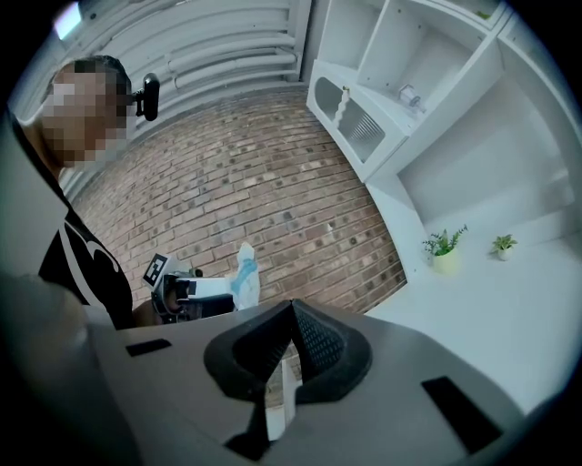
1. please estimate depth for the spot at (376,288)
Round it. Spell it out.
sixty centimetres
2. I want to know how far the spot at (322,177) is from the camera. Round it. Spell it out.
seventy-one centimetres
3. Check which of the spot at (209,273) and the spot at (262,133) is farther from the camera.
the spot at (262,133)
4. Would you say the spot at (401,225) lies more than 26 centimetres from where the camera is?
yes
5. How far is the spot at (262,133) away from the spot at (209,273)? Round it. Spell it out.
eighty-five centimetres
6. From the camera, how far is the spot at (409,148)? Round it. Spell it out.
thirty-seven centimetres
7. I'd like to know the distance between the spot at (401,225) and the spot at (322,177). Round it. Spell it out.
forty-six centimetres
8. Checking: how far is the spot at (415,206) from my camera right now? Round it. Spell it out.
fifty-eight centimetres
